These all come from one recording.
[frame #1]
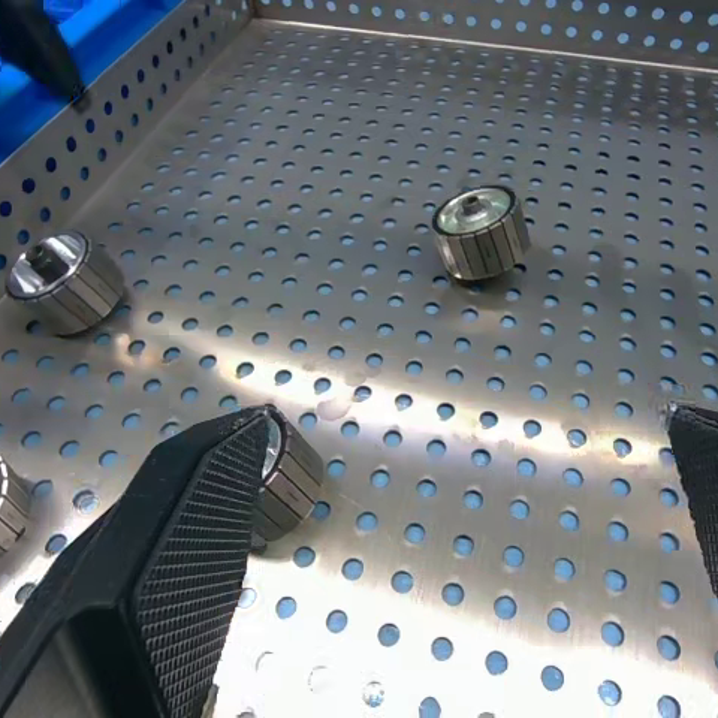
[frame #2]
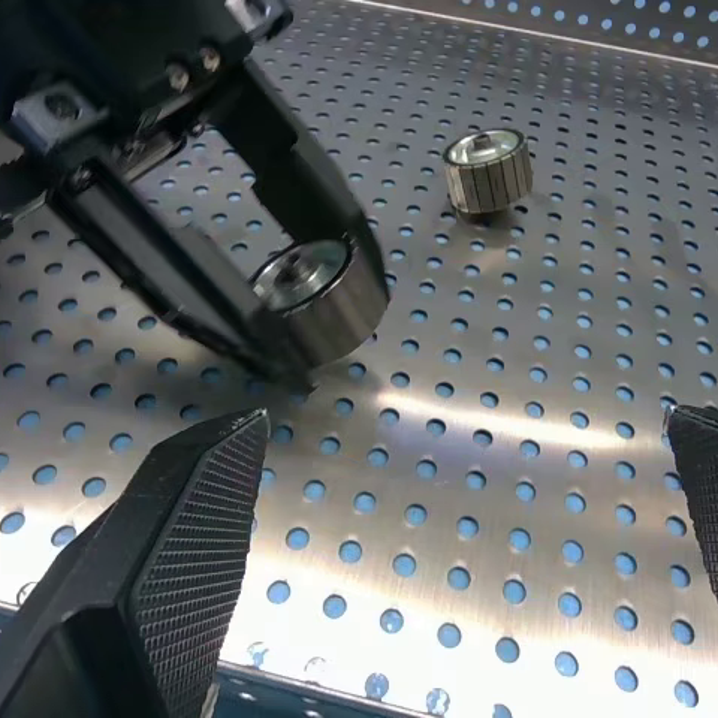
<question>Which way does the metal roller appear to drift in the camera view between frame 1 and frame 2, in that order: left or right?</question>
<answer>left</answer>
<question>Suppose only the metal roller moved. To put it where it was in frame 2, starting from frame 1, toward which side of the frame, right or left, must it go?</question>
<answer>left</answer>
